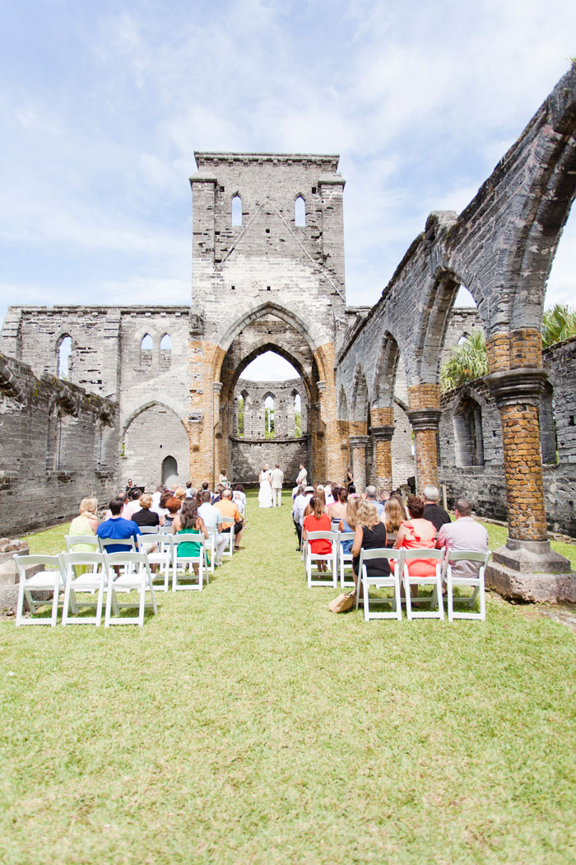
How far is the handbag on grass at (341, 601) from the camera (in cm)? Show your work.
Edges: (327, 606), (355, 599)
Real size ≈ 30.0 cm
Size in pixels = sqrt((355 - 327)^2 + (606 - 599)^2) = 29 px
Focal length ≈ 490 px
Distance = focal length * real size / size in pixels = 490 * 30.0 / 29 = 506.9 cm
